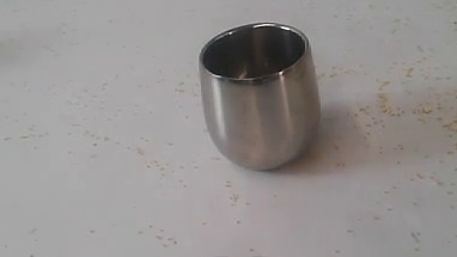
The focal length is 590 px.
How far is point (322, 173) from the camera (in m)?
0.36
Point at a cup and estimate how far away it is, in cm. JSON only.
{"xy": [259, 96], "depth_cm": 32.9}
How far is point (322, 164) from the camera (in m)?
0.37
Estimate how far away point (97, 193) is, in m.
0.38
